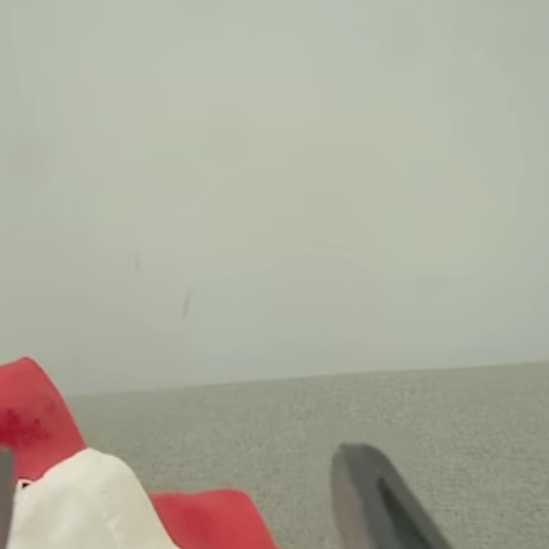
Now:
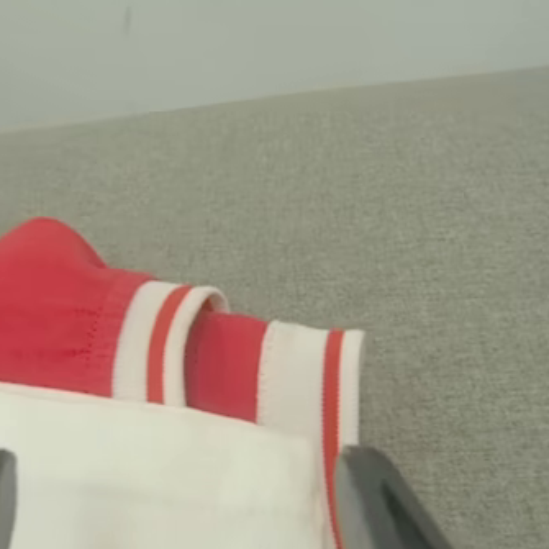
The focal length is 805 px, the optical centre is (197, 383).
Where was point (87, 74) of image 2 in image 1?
[150, 346]
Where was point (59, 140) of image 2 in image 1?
[133, 408]
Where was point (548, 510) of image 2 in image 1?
out of view
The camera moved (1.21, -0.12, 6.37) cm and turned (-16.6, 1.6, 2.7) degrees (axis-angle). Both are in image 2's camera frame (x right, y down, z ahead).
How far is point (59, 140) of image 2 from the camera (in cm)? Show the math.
Match in image 1: (133, 408)
Lens distortion: small
Without the rotation = (133, 408) rotated by (16.6, -1.6, -2.7) degrees = (103, 174)
Parallax in x = 103 - 59 = 44 px
Pixels from centre = 103 - 197 = -94 px
Depth = (focal length * move right - pixels from centre * move ahead) / parallax = (805 * 1.21 - (-94) * 6.37) / 44 = (974.05 - (-598.78)) / 44 = 1572.83 / 44 = 35.7 cm
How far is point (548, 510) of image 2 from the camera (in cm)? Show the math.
Match in image 1: out of view, so can't triangulate
Depth ≈ 17.0 cm
